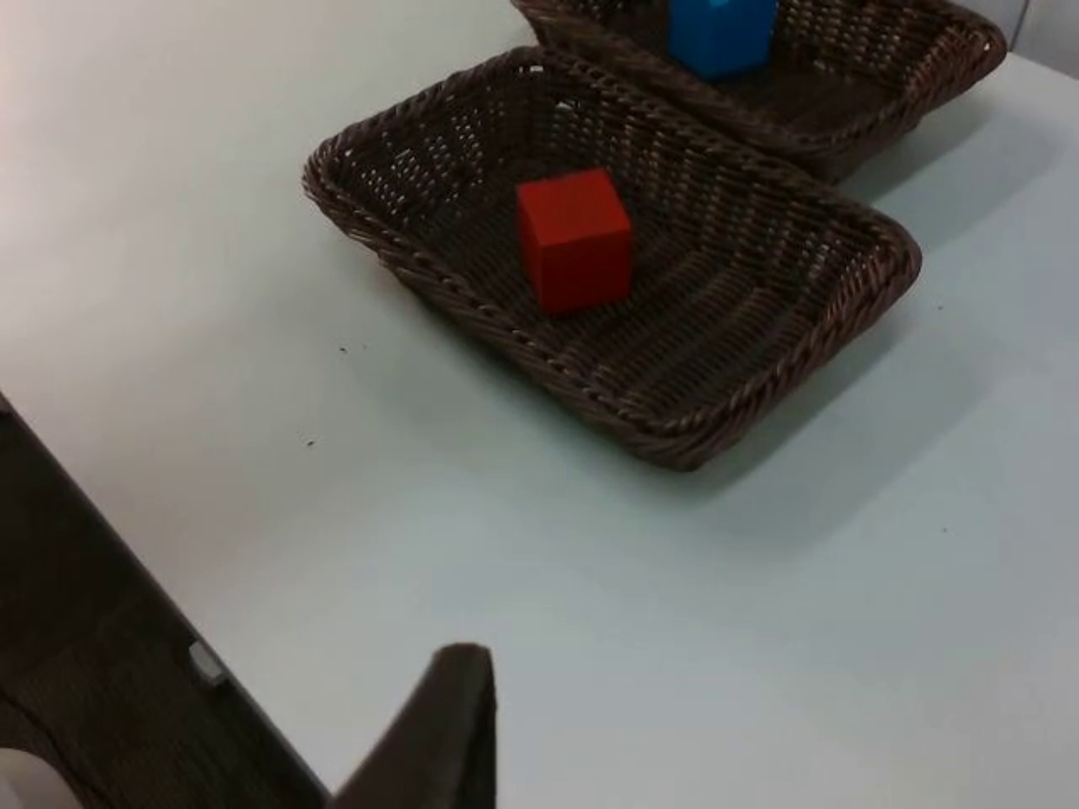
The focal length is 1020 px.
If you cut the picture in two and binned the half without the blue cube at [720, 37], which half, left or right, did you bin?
left

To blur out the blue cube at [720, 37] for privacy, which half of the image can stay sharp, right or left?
left

